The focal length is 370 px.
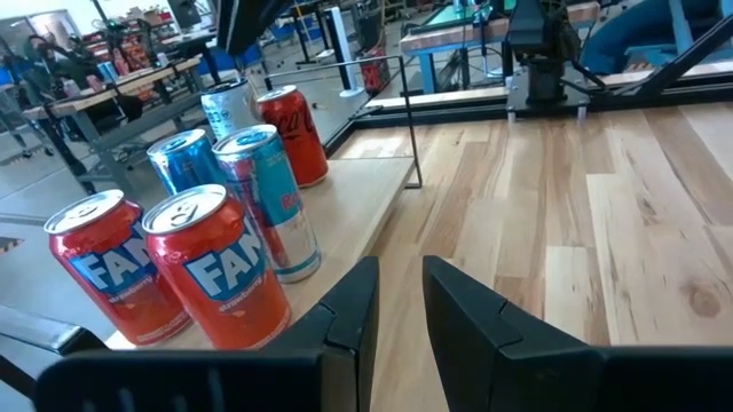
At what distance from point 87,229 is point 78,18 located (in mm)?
4366

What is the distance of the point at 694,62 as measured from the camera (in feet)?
1.703

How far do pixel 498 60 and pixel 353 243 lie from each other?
3066 millimetres

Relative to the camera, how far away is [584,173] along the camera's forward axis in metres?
0.460

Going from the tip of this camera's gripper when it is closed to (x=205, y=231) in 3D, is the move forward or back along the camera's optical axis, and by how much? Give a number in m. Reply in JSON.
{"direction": "forward", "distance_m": 0.109}

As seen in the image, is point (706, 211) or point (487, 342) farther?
point (706, 211)

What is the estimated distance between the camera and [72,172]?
10.454ft

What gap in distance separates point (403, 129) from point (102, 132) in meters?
3.316

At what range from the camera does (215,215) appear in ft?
0.732

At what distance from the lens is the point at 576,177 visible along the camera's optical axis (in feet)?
1.491

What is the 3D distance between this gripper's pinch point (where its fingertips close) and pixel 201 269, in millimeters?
159

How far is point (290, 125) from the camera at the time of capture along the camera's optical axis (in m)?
0.449

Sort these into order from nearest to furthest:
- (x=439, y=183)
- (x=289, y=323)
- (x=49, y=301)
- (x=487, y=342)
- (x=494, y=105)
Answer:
(x=487, y=342)
(x=289, y=323)
(x=439, y=183)
(x=494, y=105)
(x=49, y=301)

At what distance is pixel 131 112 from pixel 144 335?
354.5 cm

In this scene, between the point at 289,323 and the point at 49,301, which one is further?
the point at 49,301

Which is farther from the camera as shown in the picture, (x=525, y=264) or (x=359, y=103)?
(x=359, y=103)

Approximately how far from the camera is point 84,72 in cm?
283.9

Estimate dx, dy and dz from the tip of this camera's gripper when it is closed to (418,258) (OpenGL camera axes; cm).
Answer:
(4.3, -3.3, -28.8)

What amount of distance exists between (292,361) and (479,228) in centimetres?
40.4

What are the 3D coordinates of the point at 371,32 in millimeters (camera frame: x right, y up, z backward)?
(36, 2245, -4689)

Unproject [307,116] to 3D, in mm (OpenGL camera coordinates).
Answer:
(-76, 116, -462)

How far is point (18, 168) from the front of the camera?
4502 millimetres

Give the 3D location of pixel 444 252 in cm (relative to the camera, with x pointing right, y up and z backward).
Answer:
(8.1, -4.6, -39.5)

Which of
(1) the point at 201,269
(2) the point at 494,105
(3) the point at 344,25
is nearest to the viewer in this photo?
(1) the point at 201,269

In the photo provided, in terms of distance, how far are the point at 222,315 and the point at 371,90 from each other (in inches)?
161.75

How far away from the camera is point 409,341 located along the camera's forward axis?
0.310m

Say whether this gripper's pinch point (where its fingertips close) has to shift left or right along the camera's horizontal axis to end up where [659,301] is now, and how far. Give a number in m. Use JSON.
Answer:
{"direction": "right", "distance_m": 0.218}
